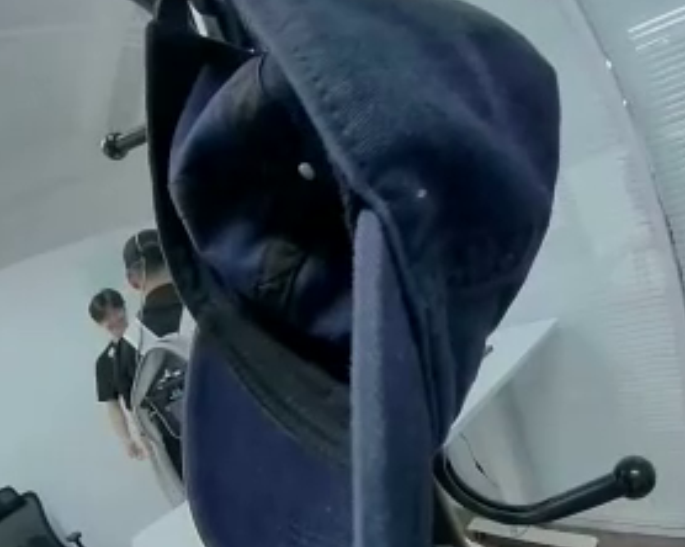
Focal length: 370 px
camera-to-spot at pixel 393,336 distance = 0.080 metres
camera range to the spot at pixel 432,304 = 0.089 metres
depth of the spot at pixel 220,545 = 0.132 metres
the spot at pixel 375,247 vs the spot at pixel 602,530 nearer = The spot at pixel 375,247
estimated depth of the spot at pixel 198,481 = 0.140 metres
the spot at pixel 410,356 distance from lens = 0.082 metres
